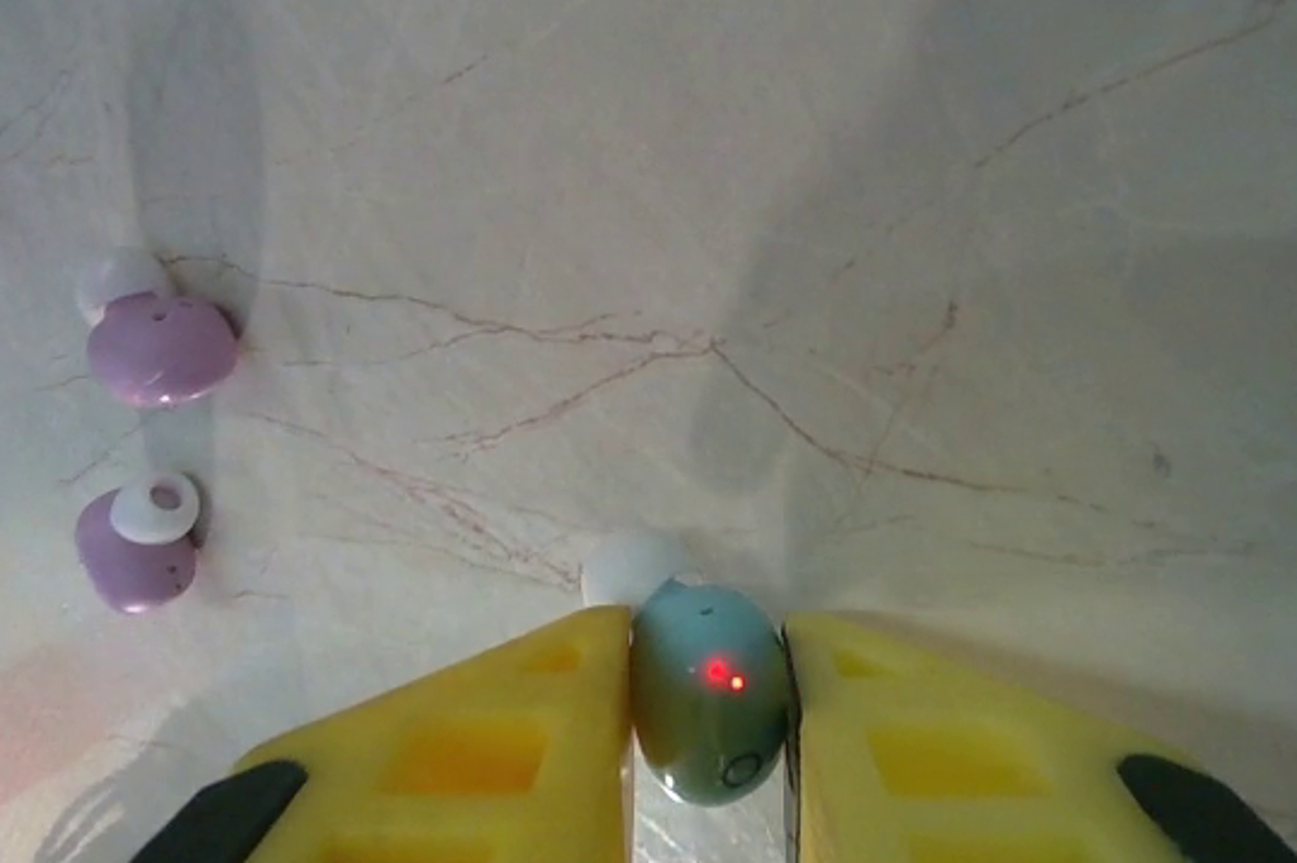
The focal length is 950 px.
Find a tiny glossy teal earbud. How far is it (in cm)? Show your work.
Position in the image: (709, 661)
Endpoints: (711, 586), (711, 803)
Size in pixels = 803 - 586 = 217 px
True size ~ 2.0 cm
Distance from the camera = focal length * true size / size in pixels = 950 * 2.0 / 217 = 8.8 cm
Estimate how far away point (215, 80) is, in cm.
11.8
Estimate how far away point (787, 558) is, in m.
0.096
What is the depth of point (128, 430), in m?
0.161
